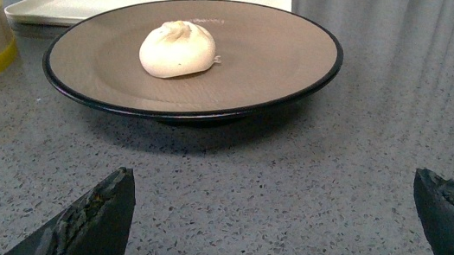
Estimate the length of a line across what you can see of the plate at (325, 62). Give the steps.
True size ≈ 20.4 cm
Edge pixels: (43, 62), (342, 62)
Apparent size = 342 - 43 = 299 px
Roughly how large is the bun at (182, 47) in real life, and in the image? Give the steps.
True size ≈ 5.8 cm
Edge pixels: (139, 56), (214, 41)
Apparent size = sqrt((214 - 139)^2 + (56 - 41)^2) = 76 px
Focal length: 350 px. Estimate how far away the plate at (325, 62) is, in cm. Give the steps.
Depth = focal length * true size / apparent size = 350 * 20.4 / 299 = 23.9 cm
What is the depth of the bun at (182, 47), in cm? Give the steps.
Depth = focal length * true size / apparent size = 350 * 5.8 / 76 = 26.7 cm
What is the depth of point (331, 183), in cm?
20.5
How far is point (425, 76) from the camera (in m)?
0.34
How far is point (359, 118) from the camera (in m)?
0.27
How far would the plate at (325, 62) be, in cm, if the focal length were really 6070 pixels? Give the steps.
Depth = focal length * true size / apparent size = 6070 * 20.4 / 299 = 414.1 cm
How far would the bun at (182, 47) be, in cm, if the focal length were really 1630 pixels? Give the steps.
Depth = focal length * true size / apparent size = 1630 * 5.8 / 76 = 124.4 cm
